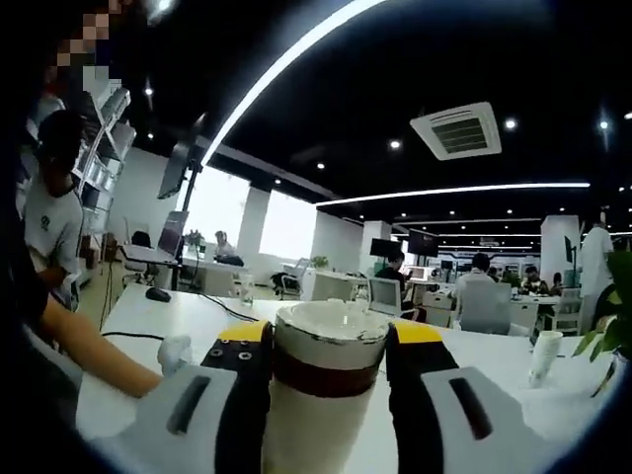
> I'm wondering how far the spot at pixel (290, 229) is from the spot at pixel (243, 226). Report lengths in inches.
I'd say 49.0 in.
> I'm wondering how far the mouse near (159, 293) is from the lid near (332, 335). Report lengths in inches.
I'd say 29.2 in.
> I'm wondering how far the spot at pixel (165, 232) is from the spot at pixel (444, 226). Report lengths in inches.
I'd say 237.9 in.
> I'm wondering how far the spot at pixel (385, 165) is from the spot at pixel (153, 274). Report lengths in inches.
I'd say 150.9 in.
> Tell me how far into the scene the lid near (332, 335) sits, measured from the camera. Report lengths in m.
Its depth is about 0.082 m.
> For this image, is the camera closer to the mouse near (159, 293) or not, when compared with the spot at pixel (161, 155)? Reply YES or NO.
YES.
